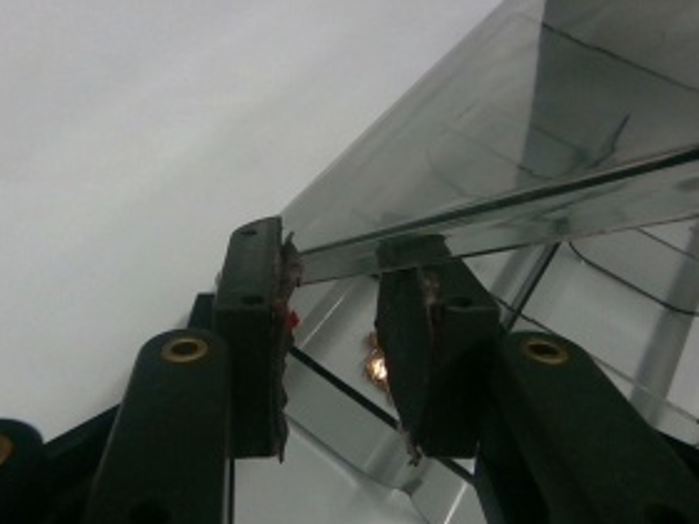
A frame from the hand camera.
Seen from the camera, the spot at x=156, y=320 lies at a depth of 175 mm.
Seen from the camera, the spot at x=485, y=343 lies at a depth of 78 mm.
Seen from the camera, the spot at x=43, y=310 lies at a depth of 170 mm.
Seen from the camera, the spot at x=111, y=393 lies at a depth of 159 mm.
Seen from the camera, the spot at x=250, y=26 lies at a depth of 277 mm.
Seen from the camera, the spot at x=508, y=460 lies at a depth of 70 mm.
